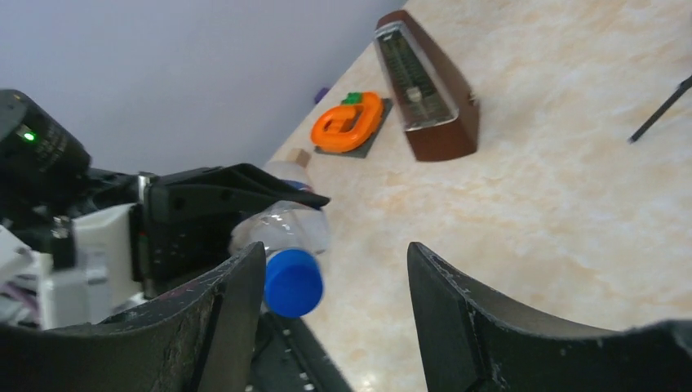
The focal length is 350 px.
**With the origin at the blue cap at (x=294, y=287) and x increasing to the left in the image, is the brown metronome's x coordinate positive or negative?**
negative

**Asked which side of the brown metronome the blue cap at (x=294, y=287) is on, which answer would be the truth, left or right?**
left

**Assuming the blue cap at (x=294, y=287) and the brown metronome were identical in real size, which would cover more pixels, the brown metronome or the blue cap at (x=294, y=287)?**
the blue cap

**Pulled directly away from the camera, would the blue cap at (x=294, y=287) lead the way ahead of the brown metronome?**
no

